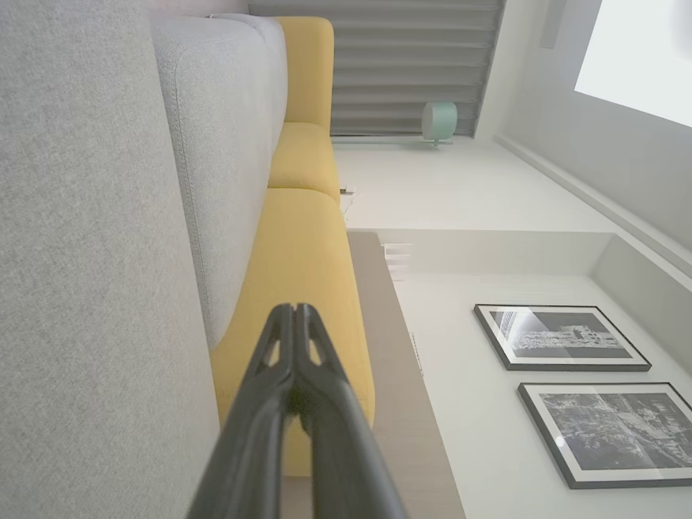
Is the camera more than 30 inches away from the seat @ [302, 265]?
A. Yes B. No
A
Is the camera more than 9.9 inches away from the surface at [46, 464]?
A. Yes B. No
B
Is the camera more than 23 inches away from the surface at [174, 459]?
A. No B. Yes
A
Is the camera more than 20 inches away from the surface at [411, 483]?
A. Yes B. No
A
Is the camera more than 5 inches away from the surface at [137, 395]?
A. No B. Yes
B
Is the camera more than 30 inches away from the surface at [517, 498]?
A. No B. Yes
B
